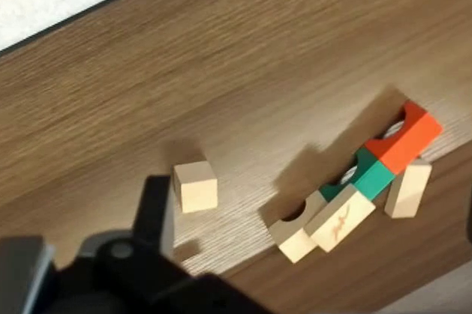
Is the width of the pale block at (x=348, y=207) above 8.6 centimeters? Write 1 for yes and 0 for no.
0
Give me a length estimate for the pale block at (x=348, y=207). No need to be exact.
6 centimeters
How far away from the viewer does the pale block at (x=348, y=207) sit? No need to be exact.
50 centimeters
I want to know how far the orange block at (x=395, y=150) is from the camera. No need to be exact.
50 centimeters
